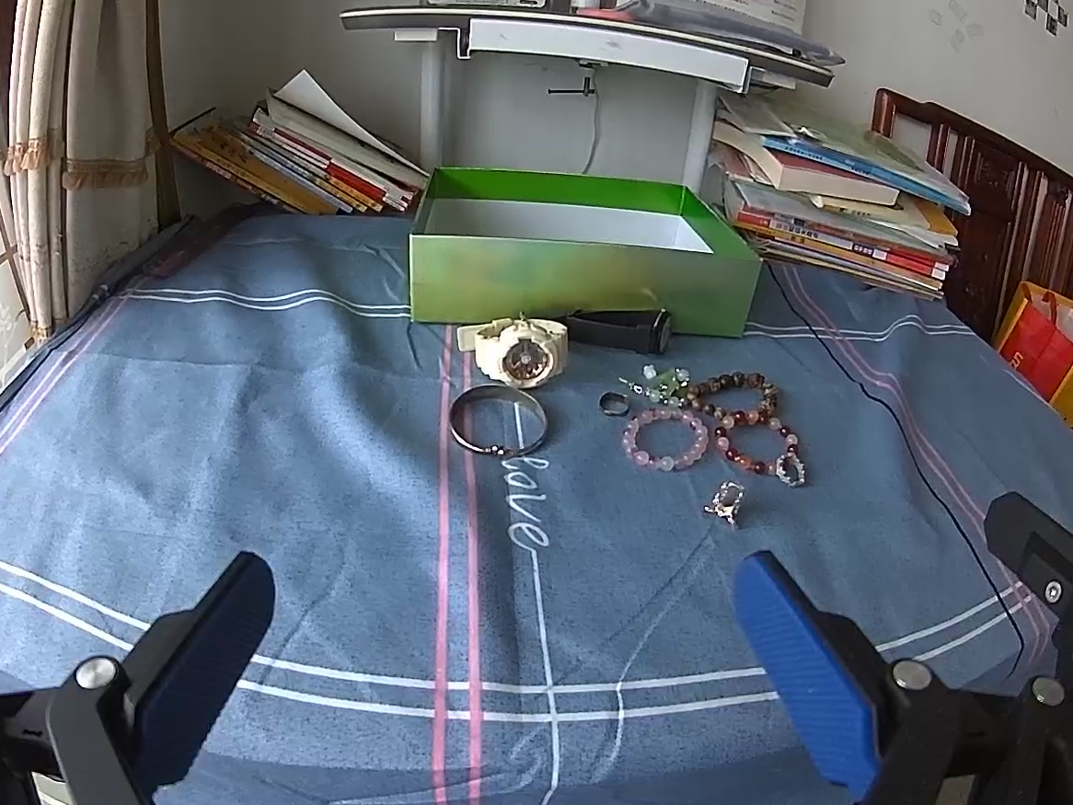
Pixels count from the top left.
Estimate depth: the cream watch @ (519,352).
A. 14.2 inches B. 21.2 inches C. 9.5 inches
A
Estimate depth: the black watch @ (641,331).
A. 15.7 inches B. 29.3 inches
A
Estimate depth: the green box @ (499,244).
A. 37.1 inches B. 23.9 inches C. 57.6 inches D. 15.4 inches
D
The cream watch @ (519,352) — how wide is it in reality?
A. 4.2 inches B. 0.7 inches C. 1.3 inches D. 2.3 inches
D
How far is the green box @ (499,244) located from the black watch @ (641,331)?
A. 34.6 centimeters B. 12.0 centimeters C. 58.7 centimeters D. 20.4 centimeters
B
